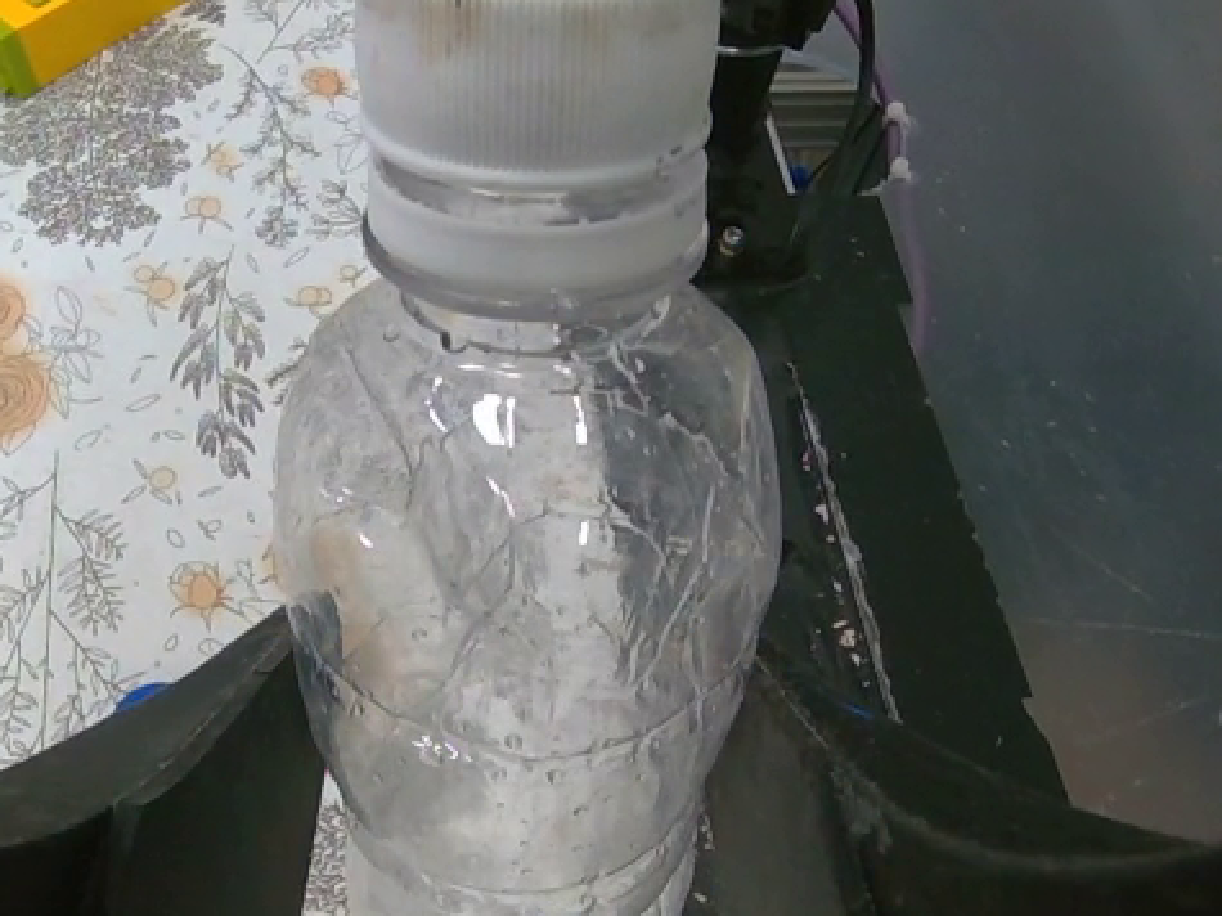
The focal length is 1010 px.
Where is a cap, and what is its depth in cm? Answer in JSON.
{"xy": [536, 32], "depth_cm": 7.1}
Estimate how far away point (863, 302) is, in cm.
44.4
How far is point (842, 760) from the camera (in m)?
0.087
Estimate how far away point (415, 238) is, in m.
0.085
